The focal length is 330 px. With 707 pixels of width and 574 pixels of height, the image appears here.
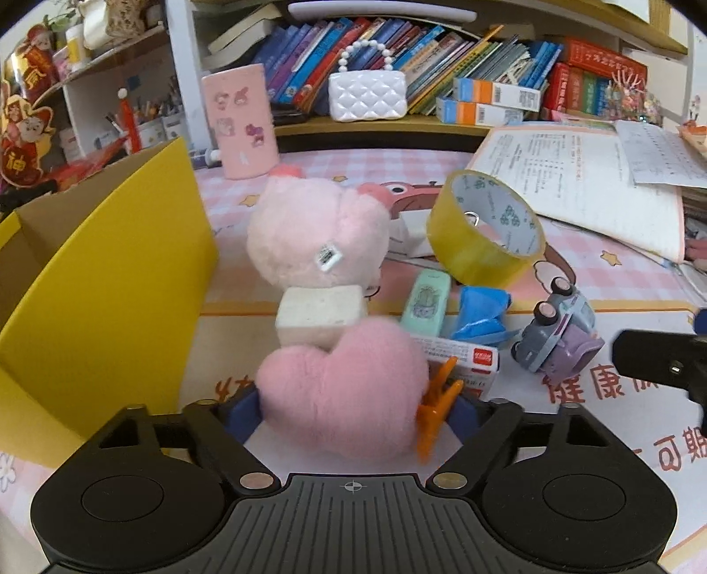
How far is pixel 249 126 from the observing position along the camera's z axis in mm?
376

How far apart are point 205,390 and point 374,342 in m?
0.123

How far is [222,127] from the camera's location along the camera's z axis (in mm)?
371

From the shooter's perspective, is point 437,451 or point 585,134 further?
point 585,134

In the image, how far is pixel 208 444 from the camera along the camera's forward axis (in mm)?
71

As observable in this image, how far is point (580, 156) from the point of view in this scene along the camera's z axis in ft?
1.003

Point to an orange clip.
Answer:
(435,408)

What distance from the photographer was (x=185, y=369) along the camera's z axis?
0.633 feet

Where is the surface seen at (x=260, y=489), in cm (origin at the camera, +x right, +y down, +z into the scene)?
(-1.9, 3.7, 5.7)

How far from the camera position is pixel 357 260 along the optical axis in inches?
6.00

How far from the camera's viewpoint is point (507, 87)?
0.405 meters

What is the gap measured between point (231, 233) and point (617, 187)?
43.1 cm

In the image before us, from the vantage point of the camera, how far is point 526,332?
168 mm

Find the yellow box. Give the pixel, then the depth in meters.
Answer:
(110,282), 0.122 meters

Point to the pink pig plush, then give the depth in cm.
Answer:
[316,236], 15.0 cm

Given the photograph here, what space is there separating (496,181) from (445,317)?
0.400ft

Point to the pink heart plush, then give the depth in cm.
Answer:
[342,389], 11.5 cm

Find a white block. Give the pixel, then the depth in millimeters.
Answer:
(320,313), 149 millimeters

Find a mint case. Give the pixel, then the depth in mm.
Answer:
[426,303], 199 mm

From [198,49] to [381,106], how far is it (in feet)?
1.128

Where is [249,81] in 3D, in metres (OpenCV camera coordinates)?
(-0.135, -0.287, 0.336)

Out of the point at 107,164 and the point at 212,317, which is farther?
the point at 107,164

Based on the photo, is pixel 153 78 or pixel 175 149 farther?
pixel 153 78
